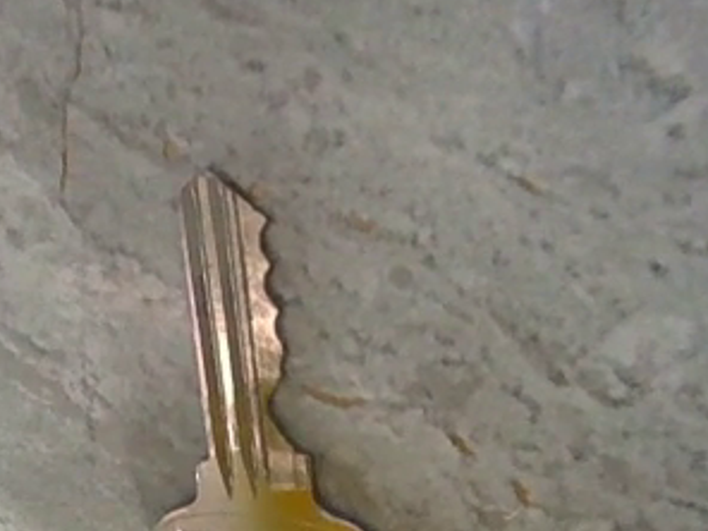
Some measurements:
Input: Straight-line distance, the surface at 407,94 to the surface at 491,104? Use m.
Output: 0.007 m
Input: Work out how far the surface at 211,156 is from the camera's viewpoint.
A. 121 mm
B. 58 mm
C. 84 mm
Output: C.
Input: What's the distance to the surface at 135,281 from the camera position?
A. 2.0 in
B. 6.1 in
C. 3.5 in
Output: C.
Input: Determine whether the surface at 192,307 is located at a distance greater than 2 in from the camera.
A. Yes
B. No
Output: A.
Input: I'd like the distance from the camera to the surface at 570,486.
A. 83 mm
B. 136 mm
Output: A.
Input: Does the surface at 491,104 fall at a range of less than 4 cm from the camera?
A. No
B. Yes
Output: A.
